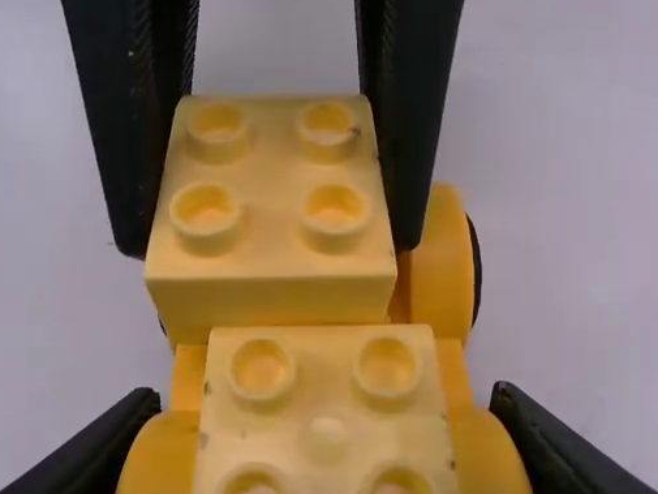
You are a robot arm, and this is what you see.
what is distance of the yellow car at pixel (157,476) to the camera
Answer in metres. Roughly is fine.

About 0.07 m.

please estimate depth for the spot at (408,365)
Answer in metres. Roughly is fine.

About 0.07 m.

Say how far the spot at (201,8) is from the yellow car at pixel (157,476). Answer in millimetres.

Just about 179 mm.

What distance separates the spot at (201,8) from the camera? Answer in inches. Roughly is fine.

I'd say 8 in.

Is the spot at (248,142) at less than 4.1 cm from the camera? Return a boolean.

false

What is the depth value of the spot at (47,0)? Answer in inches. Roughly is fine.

About 8 in from the camera.

